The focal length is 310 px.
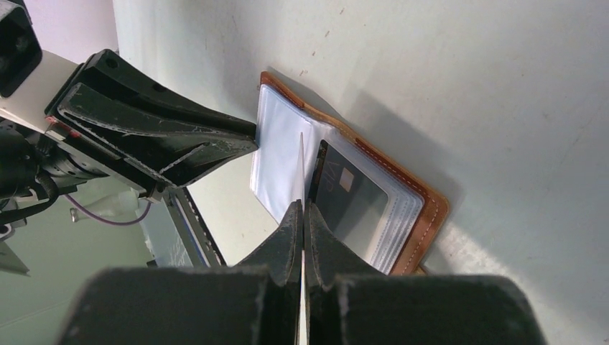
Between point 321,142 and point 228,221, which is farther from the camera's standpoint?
point 228,221

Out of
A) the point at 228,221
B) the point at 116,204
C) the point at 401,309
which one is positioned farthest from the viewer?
the point at 116,204

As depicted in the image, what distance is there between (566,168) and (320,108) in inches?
4.79

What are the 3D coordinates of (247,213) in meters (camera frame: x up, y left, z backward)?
(-0.041, 0.060, -0.309)

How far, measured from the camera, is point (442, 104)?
126mm

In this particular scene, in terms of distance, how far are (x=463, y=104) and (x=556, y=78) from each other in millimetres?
30

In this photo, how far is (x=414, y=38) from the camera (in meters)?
0.130

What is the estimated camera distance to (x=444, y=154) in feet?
0.427

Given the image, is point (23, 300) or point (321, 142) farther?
point (23, 300)

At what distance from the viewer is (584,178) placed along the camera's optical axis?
0.312 feet

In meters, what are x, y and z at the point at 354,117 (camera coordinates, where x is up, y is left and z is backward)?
(0.030, -0.025, -0.167)

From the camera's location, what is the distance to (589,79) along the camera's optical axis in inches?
3.53

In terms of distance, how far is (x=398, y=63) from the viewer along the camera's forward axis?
0.455 feet

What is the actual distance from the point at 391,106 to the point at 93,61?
0.657ft

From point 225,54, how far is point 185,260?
0.424 meters

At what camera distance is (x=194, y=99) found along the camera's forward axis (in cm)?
36.0

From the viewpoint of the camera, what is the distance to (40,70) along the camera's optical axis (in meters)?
0.205

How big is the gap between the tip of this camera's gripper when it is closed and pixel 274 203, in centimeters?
8.9

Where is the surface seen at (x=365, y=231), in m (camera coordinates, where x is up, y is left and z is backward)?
(-0.030, -0.029, -0.156)

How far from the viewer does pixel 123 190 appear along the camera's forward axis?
1016 millimetres

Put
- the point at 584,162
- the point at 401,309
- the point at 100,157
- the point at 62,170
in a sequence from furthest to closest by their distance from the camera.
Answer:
1. the point at 62,170
2. the point at 100,157
3. the point at 584,162
4. the point at 401,309

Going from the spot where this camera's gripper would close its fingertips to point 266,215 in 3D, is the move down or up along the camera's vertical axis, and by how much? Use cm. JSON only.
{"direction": "down", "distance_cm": 2.2}

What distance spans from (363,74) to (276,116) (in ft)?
0.244

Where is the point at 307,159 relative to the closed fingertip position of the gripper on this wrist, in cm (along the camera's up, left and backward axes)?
(2.5, -0.1, -3.7)

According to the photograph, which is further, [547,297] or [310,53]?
[310,53]

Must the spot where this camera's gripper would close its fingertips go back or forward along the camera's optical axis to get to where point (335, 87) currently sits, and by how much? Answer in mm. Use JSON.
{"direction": "forward", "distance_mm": 23}

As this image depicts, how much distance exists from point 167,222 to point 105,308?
663mm
